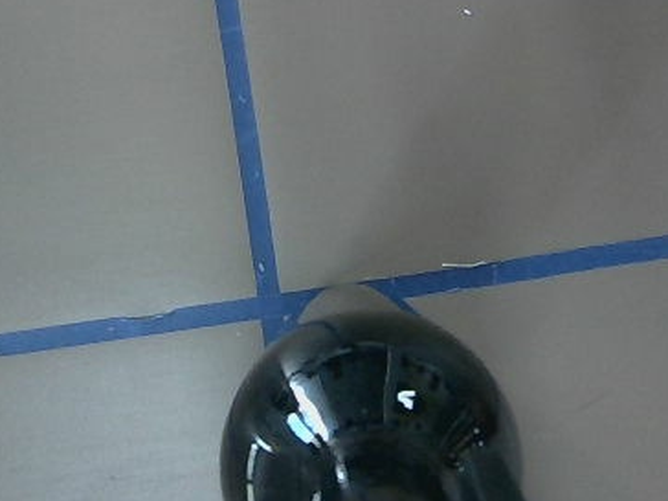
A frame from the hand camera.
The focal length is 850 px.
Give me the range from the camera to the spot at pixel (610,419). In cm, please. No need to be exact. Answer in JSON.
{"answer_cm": 38}

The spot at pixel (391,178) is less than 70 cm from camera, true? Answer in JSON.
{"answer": true}

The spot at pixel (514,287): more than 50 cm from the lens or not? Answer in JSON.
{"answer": false}

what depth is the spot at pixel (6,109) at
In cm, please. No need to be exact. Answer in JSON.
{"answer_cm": 37}

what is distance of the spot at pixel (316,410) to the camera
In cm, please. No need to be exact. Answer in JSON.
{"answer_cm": 19}

